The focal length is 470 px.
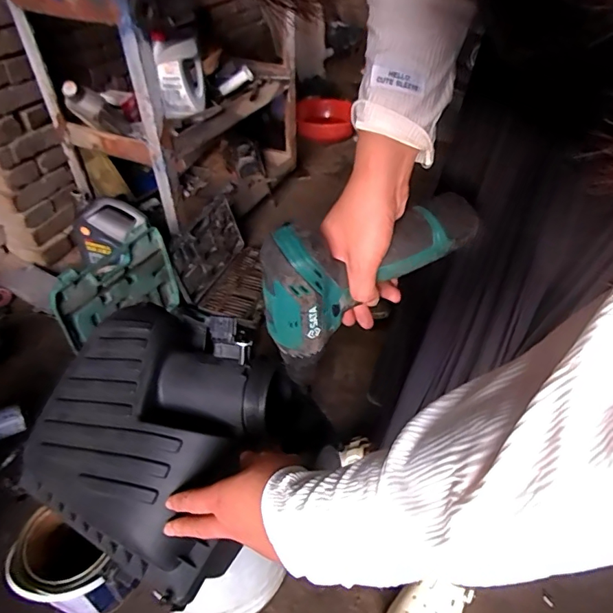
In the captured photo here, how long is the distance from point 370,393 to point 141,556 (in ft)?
2.220

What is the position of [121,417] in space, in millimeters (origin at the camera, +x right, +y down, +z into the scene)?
(-178, 106, 455)

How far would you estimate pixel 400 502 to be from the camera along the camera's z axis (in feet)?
0.711

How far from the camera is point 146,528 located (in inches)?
16.96

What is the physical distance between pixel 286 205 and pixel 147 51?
0.885 metres

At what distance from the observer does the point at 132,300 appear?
3.927ft

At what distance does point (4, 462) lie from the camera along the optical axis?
101.3cm

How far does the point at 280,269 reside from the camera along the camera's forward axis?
0.350 metres

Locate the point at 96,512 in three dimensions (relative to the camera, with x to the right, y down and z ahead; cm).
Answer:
(-19.9, 19.5, 45.0)

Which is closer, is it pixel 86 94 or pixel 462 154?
pixel 462 154

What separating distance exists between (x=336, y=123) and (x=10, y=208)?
1.452 meters

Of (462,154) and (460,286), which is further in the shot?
(460,286)

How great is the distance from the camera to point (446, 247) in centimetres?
41.3

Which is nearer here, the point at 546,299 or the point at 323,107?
the point at 546,299

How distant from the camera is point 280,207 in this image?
72.66 inches

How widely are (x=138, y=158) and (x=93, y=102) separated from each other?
0.596ft

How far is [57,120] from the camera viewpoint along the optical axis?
125.6cm

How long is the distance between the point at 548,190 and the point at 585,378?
33.8cm

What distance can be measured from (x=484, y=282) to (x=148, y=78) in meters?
0.908

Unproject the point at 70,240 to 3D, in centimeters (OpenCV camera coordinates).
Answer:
(-77.2, -21.7, 155.3)

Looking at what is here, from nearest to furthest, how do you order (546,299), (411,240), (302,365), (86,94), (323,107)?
(411,240) < (302,365) < (546,299) < (86,94) < (323,107)

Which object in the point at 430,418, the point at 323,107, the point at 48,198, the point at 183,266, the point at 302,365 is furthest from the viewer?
the point at 323,107

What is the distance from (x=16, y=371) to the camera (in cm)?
132.0
